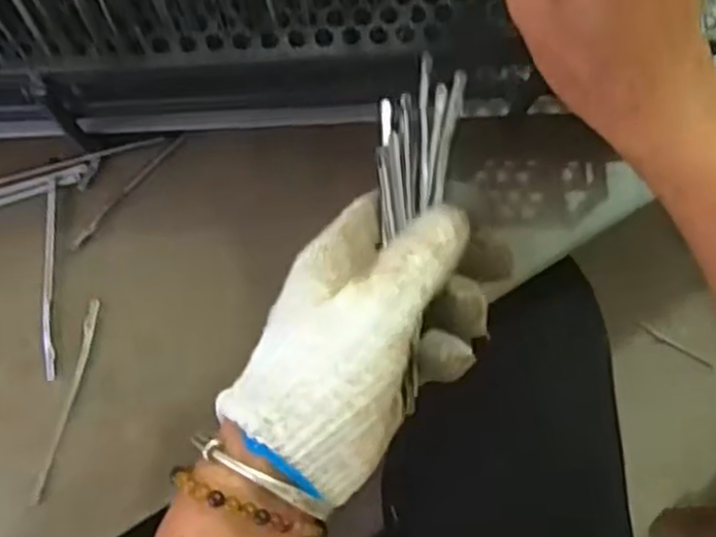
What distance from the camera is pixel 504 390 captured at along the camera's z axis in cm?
58.5

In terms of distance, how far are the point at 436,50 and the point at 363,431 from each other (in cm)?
17.3

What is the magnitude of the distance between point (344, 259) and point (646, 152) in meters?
0.12

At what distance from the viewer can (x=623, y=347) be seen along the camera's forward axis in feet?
3.10

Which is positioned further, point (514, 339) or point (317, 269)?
point (514, 339)

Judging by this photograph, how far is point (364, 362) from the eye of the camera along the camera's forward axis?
0.894 ft

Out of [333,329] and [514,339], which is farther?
[514,339]

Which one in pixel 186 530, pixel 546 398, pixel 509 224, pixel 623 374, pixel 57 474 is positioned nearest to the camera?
pixel 186 530

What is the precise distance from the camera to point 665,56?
0.911 ft

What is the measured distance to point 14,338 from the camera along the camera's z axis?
400mm

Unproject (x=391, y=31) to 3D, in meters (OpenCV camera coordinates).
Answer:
(0.014, -0.102, 0.352)

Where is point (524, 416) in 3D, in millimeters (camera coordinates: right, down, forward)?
(119, 107, 571)

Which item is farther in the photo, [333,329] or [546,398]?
[546,398]

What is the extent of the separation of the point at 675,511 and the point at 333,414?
29.84 inches

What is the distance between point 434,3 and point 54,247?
22.3 cm

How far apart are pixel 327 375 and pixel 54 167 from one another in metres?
0.23

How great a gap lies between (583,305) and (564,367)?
4.6 cm

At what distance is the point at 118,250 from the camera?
1.353 feet

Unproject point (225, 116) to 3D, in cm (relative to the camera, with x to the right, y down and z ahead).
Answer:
(-6.8, -7.8, 41.6)

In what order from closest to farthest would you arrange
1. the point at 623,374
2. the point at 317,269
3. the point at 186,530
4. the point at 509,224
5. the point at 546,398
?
1. the point at 186,530
2. the point at 317,269
3. the point at 509,224
4. the point at 546,398
5. the point at 623,374

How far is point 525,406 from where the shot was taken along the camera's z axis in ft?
1.88

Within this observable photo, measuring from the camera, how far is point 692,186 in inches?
11.27

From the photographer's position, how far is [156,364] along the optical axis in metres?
0.40
